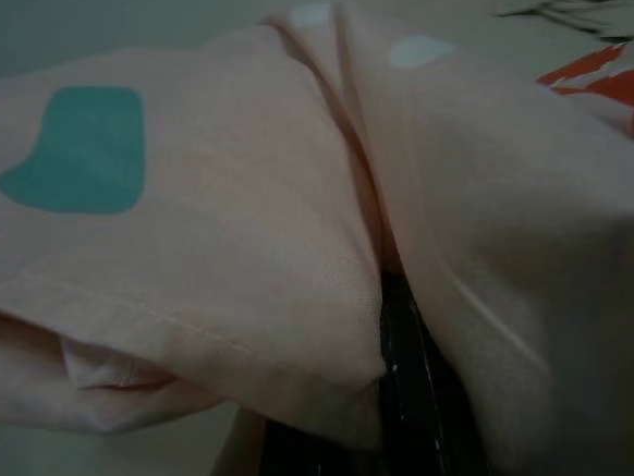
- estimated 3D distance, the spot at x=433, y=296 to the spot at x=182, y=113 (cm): 5.2
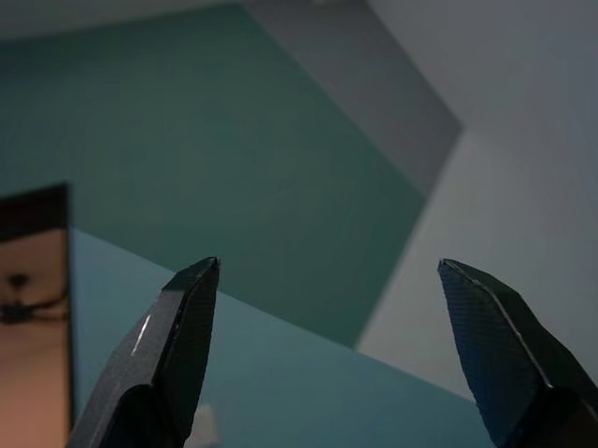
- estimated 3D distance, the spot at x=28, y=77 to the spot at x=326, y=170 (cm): 69.6
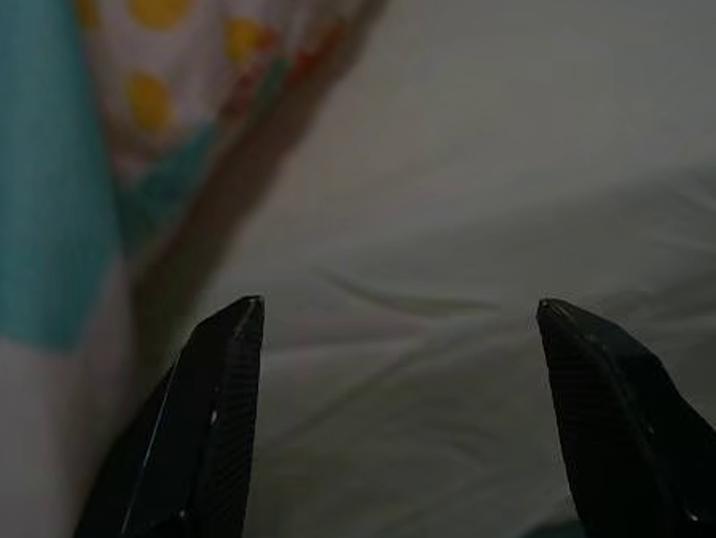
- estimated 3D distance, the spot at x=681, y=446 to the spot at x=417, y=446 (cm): 16.3
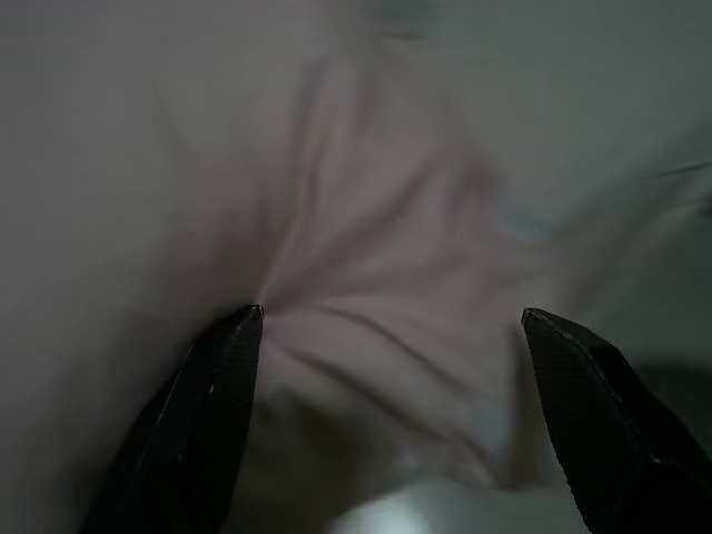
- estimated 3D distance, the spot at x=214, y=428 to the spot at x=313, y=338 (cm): 4.6
